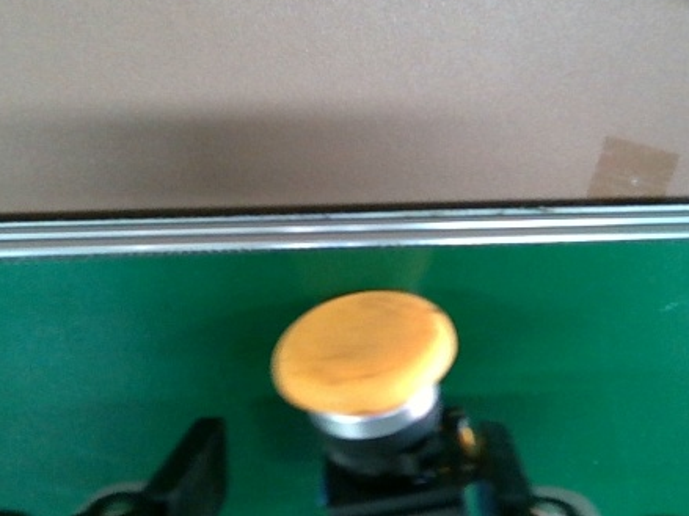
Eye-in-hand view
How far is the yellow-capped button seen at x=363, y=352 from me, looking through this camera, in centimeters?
13.7 cm
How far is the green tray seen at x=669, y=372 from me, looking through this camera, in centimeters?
16.8 cm
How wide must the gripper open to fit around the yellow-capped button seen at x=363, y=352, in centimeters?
4.3 cm
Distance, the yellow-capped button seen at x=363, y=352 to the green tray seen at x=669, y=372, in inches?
3.6 in
